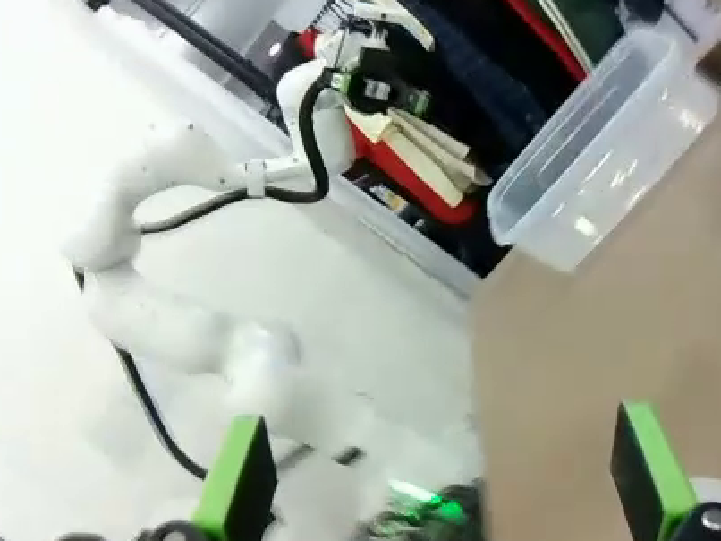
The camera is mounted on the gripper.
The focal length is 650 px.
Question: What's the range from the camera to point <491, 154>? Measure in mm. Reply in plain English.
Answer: The z-distance from the camera to point <491, 154> is 2024 millimeters.

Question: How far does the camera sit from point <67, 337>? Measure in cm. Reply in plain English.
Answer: Point <67, 337> sits 228.2 centimeters from the camera.

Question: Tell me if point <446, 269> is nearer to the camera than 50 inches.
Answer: no

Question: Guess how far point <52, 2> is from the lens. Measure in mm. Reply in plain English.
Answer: Looking through the camera, point <52, 2> is about 1893 millimeters away.

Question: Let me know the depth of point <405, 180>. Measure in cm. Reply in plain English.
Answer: Seen from the camera, point <405, 180> lies at a depth of 214.8 centimeters.

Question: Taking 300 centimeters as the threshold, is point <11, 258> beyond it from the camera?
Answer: no

